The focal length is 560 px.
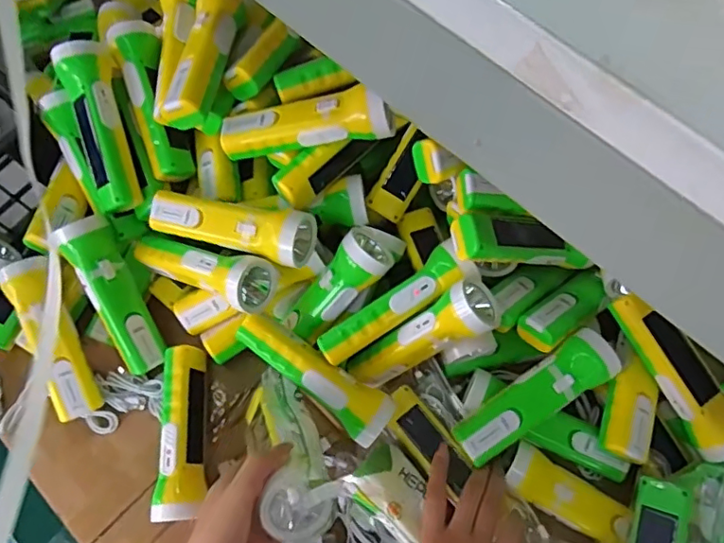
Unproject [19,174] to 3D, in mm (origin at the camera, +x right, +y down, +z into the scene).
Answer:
(-377, -107, 613)

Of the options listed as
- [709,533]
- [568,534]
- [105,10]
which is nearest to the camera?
[709,533]

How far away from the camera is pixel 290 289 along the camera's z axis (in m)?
0.59

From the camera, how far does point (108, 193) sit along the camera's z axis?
56.0cm

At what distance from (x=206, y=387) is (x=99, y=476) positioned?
0.14 m

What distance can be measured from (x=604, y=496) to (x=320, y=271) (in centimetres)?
34.8

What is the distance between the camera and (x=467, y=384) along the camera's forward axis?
0.59 m

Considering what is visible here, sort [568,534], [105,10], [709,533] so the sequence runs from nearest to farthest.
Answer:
[709,533]
[568,534]
[105,10]

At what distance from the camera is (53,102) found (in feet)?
1.88

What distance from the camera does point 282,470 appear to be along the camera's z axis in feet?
1.34

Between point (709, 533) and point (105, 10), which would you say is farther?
point (105, 10)

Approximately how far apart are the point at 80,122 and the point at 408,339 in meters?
0.40

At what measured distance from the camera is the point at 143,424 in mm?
594

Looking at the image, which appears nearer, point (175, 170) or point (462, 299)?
point (462, 299)

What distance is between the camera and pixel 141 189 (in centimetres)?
57.9

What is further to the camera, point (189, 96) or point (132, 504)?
point (132, 504)

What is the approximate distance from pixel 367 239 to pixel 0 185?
1.308 ft

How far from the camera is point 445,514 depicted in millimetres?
494

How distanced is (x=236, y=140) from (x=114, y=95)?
0.487ft

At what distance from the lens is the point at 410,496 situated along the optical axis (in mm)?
516

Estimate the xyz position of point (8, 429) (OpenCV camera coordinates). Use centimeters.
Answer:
(-36.9, 16.4, 58.1)

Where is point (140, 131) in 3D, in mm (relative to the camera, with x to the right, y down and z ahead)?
(-231, -147, 582)

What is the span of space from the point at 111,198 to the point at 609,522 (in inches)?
22.53
